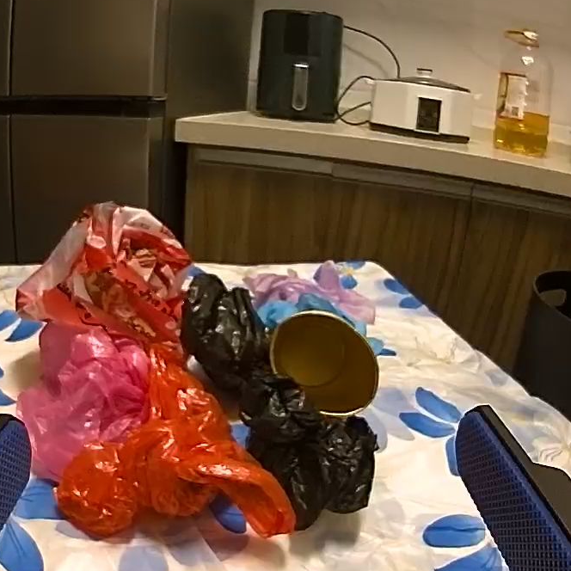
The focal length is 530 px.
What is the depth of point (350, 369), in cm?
34.7
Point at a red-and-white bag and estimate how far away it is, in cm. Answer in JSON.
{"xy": [113, 277], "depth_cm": 35.0}
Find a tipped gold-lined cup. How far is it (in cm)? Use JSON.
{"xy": [328, 363], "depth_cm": 34.9}
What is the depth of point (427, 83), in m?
1.18
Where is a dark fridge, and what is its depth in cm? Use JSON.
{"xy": [70, 10], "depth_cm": 94.7}
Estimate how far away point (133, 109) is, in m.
1.00
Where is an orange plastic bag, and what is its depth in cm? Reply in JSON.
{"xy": [165, 466], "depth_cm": 25.7}
